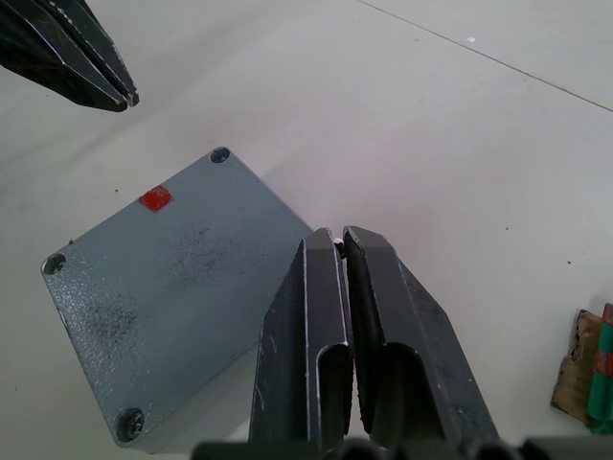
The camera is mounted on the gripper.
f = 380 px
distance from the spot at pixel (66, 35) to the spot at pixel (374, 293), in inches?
4.4 in
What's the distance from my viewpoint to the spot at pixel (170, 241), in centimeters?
12.5 cm
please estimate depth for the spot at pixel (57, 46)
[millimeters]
107 mm
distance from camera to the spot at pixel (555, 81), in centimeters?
22.4 cm
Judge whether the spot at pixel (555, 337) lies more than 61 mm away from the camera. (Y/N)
Y
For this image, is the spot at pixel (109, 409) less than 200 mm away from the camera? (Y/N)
Y
